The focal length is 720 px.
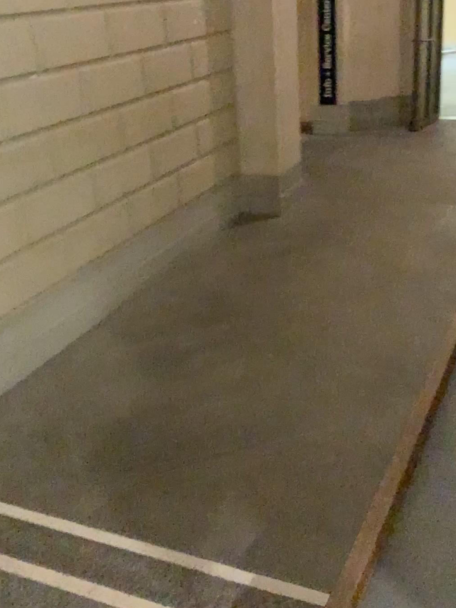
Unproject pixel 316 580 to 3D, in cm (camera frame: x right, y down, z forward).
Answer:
(29, 91, 243)

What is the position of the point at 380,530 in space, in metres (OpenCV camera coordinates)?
(0.44, 0.65, 2.11)

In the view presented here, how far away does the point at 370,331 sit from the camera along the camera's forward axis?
159 inches

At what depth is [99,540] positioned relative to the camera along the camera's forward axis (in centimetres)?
254

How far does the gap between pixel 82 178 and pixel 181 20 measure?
154 centimetres

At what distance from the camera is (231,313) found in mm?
4362

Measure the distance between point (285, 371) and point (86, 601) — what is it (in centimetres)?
180

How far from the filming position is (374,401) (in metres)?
3.42

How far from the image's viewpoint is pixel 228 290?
15.4ft

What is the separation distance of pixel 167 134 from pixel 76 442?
2434 mm

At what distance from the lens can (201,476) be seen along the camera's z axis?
3.00 m

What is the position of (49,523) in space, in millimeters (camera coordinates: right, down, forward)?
(-635, 779, 2654)

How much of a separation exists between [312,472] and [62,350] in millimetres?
1718

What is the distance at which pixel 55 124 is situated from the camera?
149 inches

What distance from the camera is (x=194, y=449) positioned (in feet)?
10.4

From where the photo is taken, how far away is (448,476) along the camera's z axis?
7.89ft
